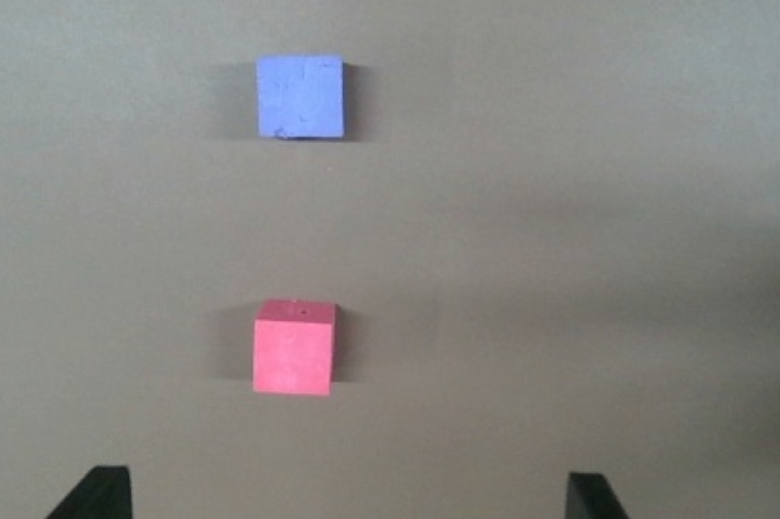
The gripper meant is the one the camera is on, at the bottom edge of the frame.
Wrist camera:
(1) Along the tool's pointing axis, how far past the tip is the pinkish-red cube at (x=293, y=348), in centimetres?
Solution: Roughly 40.3 centimetres ahead of the tips.
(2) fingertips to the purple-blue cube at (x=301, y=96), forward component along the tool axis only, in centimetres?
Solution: About 38.8 centimetres, forward only.
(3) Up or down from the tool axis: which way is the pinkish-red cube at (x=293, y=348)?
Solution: Shift down.
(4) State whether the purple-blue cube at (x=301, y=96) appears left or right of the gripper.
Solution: Hmm, left.
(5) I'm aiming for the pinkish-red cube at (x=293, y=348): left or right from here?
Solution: Left!
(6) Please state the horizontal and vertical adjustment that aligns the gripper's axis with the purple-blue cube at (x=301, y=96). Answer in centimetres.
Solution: It's 5.9 centimetres left and 13.1 centimetres up.
